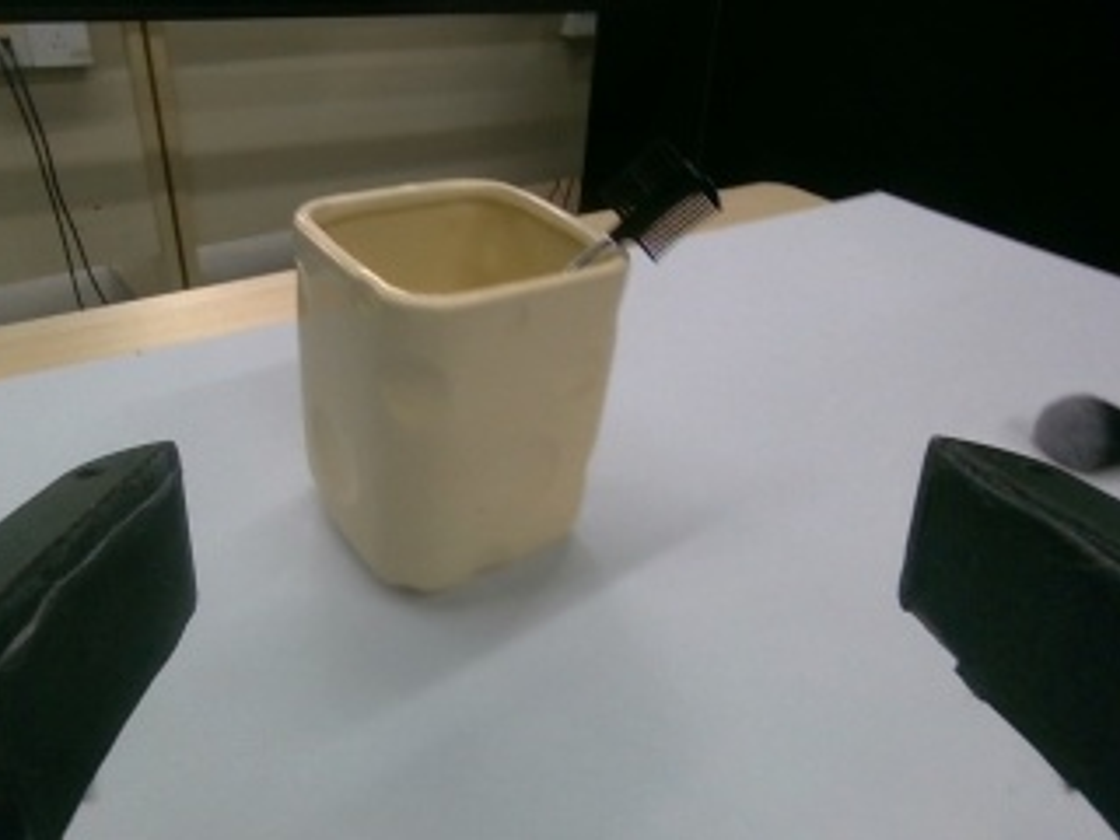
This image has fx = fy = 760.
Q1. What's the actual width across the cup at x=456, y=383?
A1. 9.5 centimetres

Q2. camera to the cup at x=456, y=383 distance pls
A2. 19.7 centimetres

